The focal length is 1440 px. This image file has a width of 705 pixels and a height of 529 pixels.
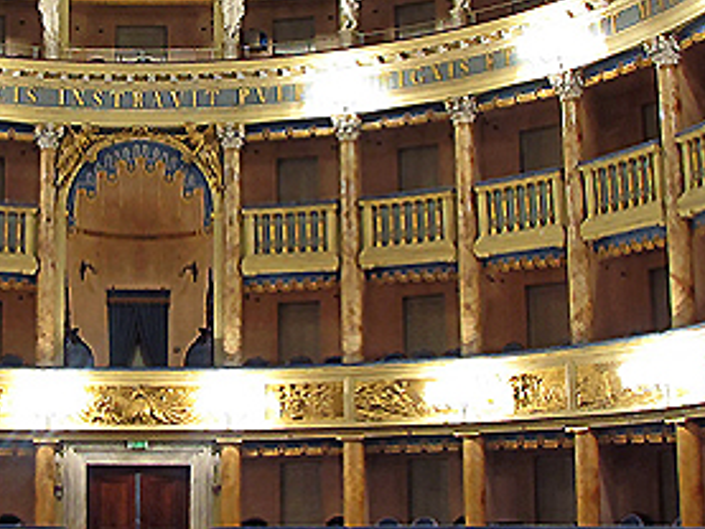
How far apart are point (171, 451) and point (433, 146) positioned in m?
8.19

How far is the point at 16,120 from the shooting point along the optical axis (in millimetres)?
27684

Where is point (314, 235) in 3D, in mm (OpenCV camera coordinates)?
(-757, -575, 28482)

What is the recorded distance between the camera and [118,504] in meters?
27.2

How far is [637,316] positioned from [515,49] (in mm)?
5310

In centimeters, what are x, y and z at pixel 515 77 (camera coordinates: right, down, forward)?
(294, -343, 2701)

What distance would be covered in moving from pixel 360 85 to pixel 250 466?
787 cm

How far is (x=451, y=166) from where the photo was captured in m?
29.5

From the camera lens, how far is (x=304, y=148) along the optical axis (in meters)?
30.2

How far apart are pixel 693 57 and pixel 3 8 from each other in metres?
13.8

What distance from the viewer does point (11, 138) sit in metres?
28.3

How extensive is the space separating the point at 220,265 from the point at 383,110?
4364 mm

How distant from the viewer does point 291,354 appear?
29545 mm

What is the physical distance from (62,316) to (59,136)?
3.58 metres

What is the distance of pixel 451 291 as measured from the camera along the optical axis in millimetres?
29130

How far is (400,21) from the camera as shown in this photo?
98.9 ft

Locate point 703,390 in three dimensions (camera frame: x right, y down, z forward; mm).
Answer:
(5265, 1897, 23076)

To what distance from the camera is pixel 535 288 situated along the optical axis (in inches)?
1127
